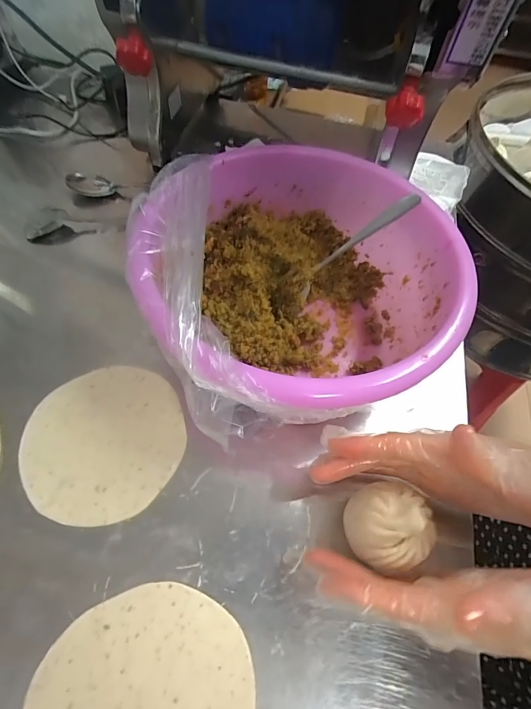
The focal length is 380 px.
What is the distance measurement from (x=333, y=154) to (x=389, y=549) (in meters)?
0.338

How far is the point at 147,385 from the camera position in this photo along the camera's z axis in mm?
342

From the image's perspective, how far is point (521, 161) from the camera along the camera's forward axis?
0.759 meters

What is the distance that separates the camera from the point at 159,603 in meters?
0.257

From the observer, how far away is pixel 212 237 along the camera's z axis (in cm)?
36.4

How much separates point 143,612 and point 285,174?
0.389m

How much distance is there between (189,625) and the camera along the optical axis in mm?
251

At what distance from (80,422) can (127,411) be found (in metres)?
0.039

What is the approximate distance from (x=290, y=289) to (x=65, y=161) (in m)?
0.498

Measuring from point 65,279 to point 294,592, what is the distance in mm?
710

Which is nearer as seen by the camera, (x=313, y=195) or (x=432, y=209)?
(x=432, y=209)

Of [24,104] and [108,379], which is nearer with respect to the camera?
[108,379]

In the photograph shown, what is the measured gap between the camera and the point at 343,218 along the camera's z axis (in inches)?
15.90

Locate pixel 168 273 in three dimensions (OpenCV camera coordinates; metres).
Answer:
(-0.069, -0.057, 0.268)

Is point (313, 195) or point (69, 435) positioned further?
point (313, 195)

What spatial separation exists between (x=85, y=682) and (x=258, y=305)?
0.291 metres

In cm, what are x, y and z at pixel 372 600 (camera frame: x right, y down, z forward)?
(6.1, 14.2, 21.7)

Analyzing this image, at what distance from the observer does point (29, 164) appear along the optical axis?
577 millimetres

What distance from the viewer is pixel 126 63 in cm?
37.4

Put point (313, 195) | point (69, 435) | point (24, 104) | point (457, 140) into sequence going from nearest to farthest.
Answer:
point (69, 435), point (313, 195), point (24, 104), point (457, 140)

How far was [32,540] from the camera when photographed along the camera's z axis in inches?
10.81

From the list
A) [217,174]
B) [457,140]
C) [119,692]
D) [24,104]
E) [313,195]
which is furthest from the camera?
[457,140]

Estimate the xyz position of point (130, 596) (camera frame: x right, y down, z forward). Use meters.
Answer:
(-0.093, 0.166, 0.259)
